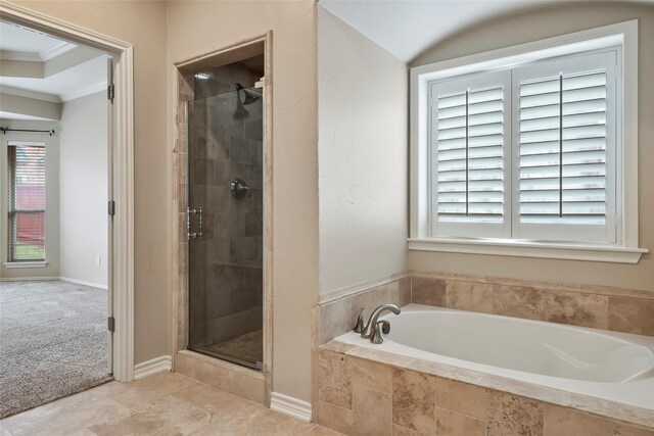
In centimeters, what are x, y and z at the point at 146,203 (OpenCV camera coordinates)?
(-116, -9, 255)

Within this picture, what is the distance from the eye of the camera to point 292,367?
2.07 meters

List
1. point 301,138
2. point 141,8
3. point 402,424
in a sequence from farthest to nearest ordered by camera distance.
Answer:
point 141,8
point 301,138
point 402,424

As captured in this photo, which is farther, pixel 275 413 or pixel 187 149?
pixel 187 149

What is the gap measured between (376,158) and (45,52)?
4499 mm

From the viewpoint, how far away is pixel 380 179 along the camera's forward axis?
2.51 metres

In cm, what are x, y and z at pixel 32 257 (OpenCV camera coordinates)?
(-444, 60, 596)

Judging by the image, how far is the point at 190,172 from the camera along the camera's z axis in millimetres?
2719

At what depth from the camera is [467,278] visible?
2.62 metres

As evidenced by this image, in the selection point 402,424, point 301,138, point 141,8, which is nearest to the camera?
point 402,424

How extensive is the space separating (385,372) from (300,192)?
956 mm

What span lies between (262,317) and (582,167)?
6.78 ft

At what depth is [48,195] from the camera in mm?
5914

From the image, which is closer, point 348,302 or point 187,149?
point 348,302

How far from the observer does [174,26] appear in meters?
2.63

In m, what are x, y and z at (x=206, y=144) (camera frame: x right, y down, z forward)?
(-0.84, -0.51, 2.76)

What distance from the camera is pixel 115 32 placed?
2.38 meters

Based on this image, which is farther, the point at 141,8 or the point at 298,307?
the point at 141,8

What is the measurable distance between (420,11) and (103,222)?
480 centimetres

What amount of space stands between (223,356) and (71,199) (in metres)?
4.60

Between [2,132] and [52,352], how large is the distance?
463 centimetres

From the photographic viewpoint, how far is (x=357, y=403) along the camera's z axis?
6.02ft

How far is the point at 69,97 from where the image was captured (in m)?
5.67
